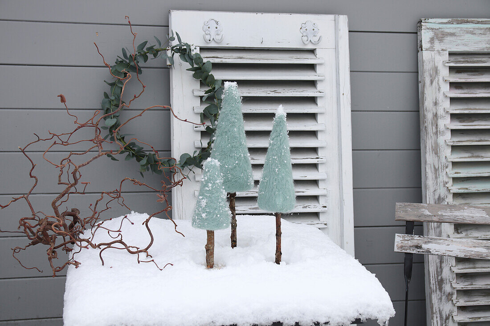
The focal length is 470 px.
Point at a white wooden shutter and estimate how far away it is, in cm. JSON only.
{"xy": [262, 90], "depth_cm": 133.4}
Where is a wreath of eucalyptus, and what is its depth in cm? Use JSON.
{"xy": [135, 67], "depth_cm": 129.3}
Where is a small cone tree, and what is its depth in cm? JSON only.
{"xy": [231, 150], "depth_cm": 96.9}
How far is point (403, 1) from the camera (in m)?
1.423
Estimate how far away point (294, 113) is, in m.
1.370
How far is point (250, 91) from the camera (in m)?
1.330
